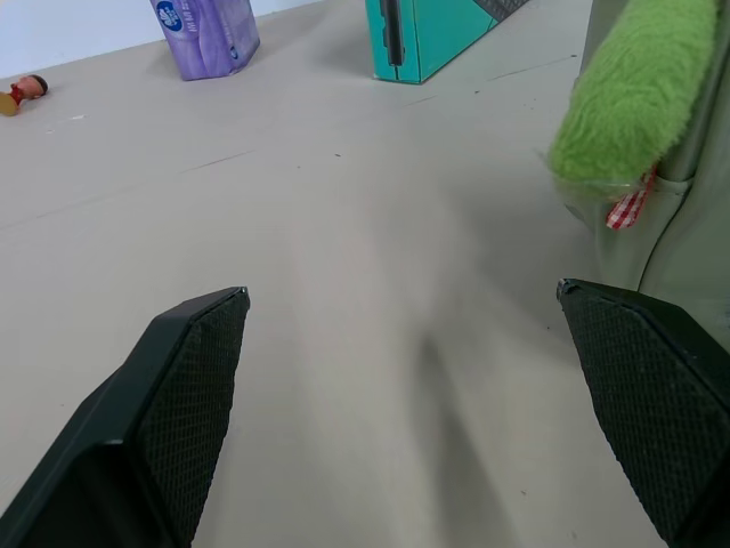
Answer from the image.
Does the gap between the lens and the green plush keychain @ (639, 97) exceed 4 centimeters? (yes/no)
yes

what depth is the pouch wall @ (683, 227) at
approximately 11.2 centimeters

Which is farther from the spot the photo was taken from, the point at (284, 166) or the point at (667, 393)?
the point at (284, 166)

I want to know how far the point at (163, 449) is from the camera.
approximately 6.1 centimeters

